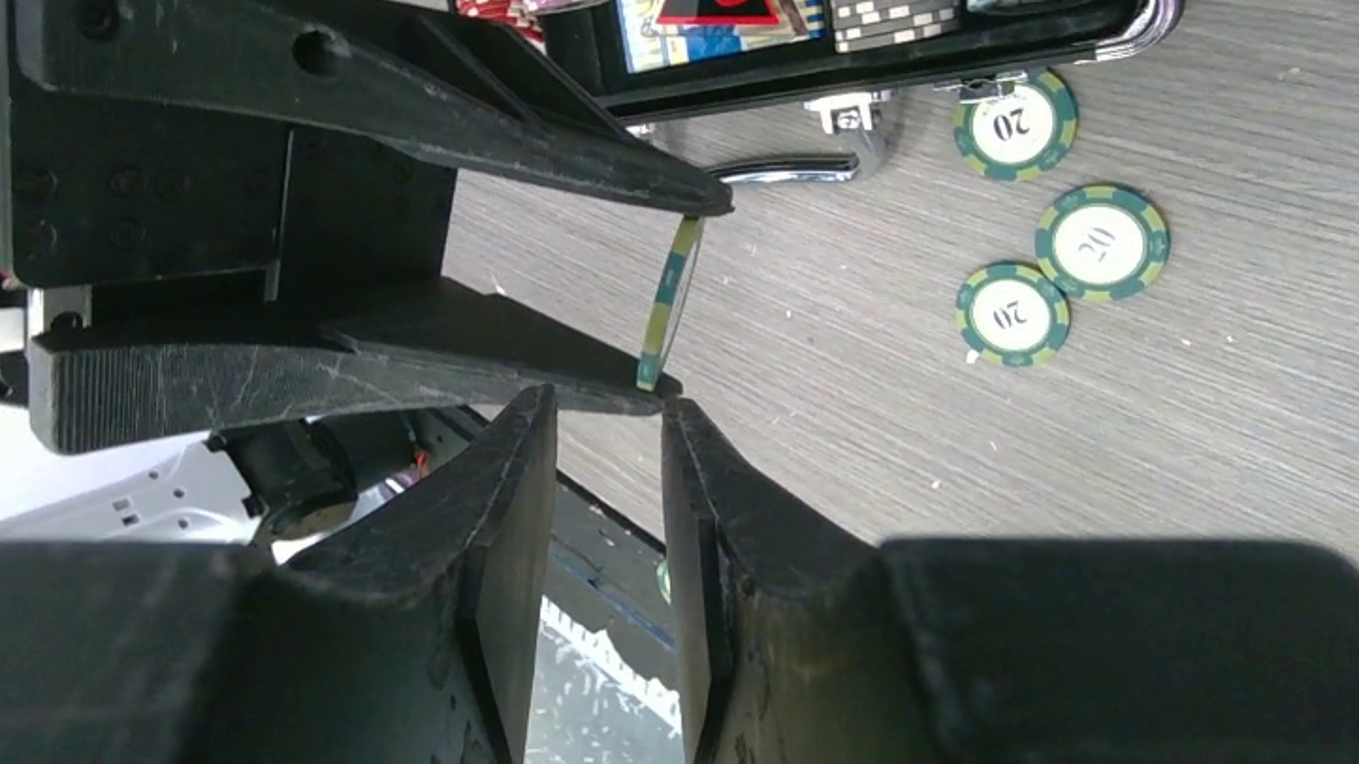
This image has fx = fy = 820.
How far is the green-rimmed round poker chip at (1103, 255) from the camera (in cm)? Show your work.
Physical size ≈ 3.9 cm
Edges: (1103, 185), (1103, 300)
Size in pixels = 300 - 185 = 115 px
Depth = focal length * physical size / size in pixels = 820 * 3.9 / 115 = 27.8 cm
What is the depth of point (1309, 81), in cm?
22.6
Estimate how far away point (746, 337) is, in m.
0.385
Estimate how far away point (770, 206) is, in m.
0.354
